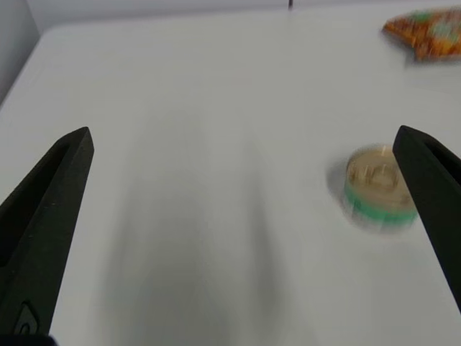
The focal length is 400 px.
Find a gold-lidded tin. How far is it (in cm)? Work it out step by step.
Pixel: (376, 190)
Endpoints: (359, 149), (389, 225)
Size in pixels = √((389 − 359)² + (225 − 149)²) = 82 px
Real size ≈ 6.5 cm
Distance from the camera = focal length × real size ÷ size in pixels = 400 × 6.5 ÷ 82 = 31.7 cm
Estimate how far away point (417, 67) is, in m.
0.470
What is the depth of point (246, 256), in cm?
31.0
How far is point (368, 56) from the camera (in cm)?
49.4
